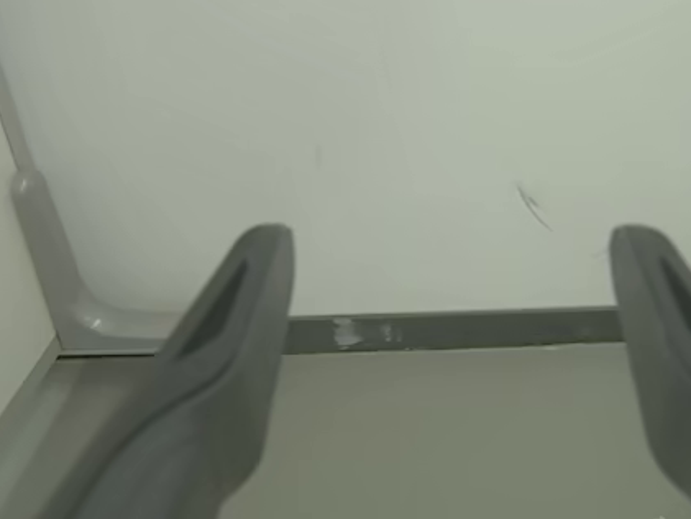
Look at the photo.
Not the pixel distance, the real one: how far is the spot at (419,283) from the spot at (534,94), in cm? My estimate is 23.8 centimetres.
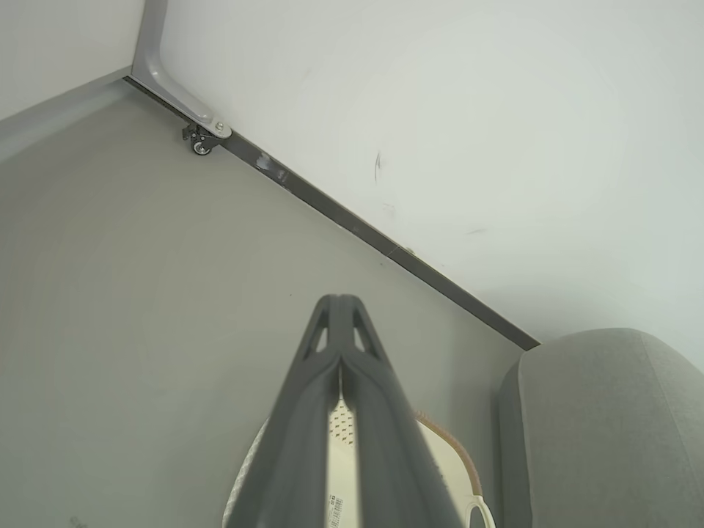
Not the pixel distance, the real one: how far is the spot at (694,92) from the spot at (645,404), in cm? My estimate is 47.6 centimetres.
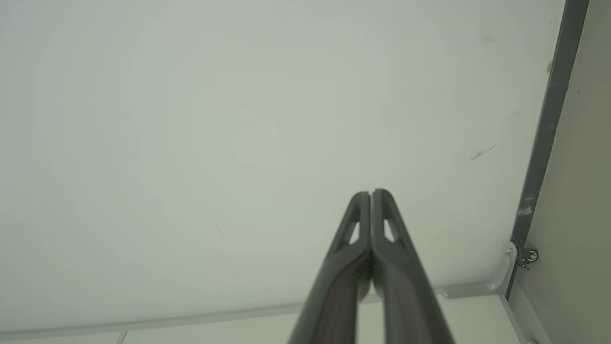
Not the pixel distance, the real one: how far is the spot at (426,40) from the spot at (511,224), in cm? My estimate is 57.1 centimetres.
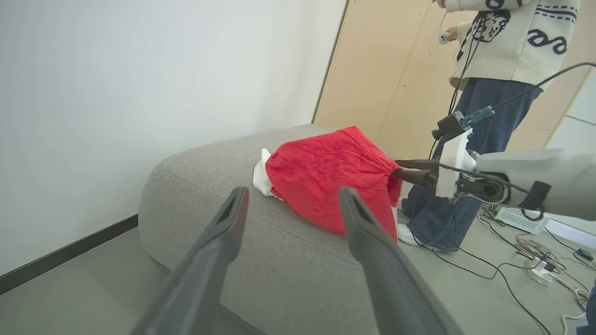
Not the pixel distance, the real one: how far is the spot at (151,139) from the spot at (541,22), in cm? My estimate is 120.3 centimetres.
